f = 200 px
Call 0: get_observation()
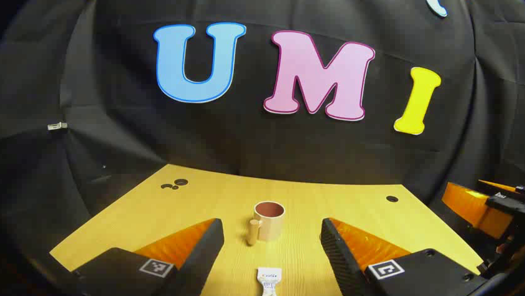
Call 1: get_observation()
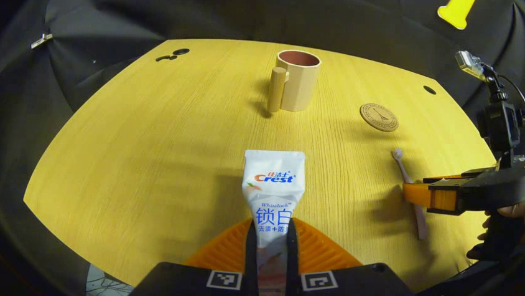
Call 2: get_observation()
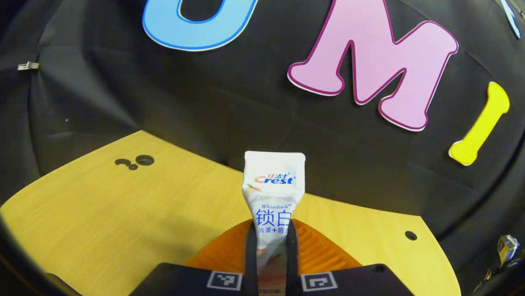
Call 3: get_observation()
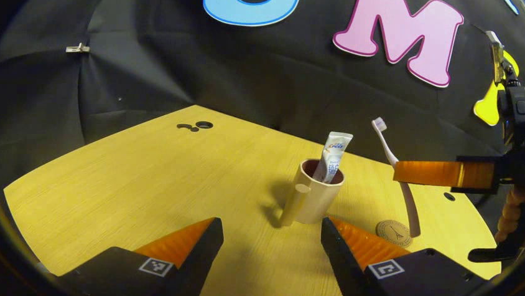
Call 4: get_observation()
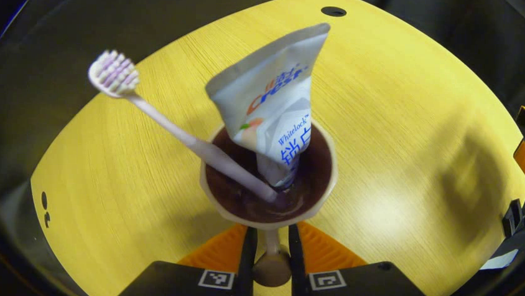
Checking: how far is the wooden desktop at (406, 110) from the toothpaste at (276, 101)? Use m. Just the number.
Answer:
0.238
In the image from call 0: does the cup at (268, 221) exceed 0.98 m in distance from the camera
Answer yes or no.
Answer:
no
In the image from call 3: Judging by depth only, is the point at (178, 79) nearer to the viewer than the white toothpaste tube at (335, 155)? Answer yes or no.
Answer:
no
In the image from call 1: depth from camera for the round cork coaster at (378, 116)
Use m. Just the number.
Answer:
0.363
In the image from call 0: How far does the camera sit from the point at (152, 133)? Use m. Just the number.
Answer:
0.716
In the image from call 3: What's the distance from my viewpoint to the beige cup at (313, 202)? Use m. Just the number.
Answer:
0.282
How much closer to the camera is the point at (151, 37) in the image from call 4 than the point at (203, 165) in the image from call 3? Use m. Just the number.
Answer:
0.140
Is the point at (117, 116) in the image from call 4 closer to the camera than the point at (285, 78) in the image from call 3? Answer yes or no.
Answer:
yes
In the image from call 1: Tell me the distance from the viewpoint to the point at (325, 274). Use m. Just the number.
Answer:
0.072
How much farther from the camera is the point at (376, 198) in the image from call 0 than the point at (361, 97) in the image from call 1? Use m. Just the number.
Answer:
0.259
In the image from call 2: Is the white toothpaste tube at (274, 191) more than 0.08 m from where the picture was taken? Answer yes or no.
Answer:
yes
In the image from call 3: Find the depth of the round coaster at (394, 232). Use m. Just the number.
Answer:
0.295
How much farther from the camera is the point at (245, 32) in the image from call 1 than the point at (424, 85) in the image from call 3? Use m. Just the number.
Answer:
0.162
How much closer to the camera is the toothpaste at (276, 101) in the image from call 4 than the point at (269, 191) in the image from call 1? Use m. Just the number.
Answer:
0.067
